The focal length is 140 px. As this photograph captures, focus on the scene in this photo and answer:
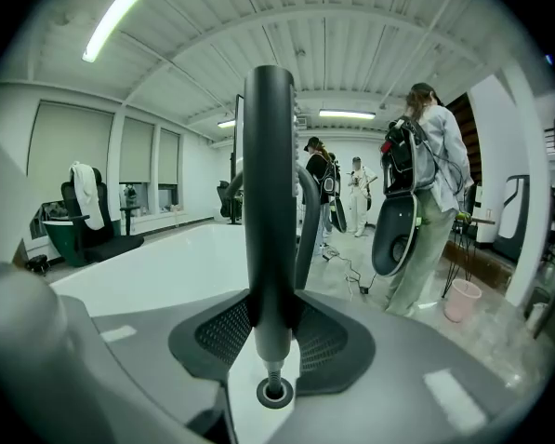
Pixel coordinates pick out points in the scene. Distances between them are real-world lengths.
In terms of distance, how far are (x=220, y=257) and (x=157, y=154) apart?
318.8 centimetres

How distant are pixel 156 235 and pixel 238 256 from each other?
2651 millimetres

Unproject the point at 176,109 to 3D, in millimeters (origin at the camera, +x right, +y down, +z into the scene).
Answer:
(-2289, -2562, 2252)

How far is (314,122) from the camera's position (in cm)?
318.1

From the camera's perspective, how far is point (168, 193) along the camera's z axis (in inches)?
122.30

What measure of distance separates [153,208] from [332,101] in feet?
14.437

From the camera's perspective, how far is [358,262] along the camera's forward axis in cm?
160.6

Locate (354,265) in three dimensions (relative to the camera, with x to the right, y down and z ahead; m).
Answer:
(0.928, 0.524, 1.528)

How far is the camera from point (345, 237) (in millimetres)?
2597

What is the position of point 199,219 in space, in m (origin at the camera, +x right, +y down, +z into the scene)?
(-2.313, -0.085, 3.849)

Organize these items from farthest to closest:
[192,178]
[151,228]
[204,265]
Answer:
[192,178], [151,228], [204,265]

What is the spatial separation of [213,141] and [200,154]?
0.685 metres

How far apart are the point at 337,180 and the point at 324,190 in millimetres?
240

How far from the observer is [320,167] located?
4.925ft

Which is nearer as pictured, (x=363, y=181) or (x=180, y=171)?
(x=363, y=181)

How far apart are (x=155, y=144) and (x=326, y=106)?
3843 mm

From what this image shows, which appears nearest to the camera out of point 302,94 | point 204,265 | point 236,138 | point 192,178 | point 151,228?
point 204,265

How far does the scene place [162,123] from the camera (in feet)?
7.590

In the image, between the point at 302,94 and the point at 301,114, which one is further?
the point at 301,114

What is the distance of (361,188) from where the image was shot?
268.7 cm

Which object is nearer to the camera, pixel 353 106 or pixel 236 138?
pixel 236 138

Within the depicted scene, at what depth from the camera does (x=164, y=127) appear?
94.88 inches

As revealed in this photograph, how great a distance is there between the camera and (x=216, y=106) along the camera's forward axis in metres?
2.499
